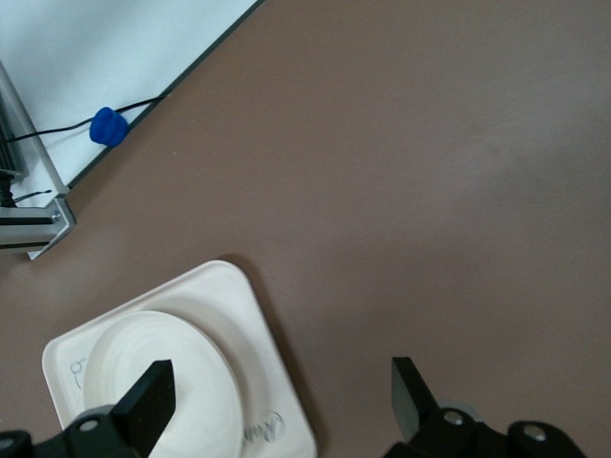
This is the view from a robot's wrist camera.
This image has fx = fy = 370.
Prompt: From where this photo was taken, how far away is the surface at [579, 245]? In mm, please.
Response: About 266 millimetres from the camera.

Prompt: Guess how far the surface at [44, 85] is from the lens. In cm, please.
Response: Looks like 43.4 centimetres.

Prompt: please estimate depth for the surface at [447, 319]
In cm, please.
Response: Close to 29.8 centimetres.

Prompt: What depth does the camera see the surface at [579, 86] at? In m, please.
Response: Its depth is about 0.262 metres.

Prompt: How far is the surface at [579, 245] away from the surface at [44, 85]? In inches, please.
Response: Somewhere around 22.3 inches.

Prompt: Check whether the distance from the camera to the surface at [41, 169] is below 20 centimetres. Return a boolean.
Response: false

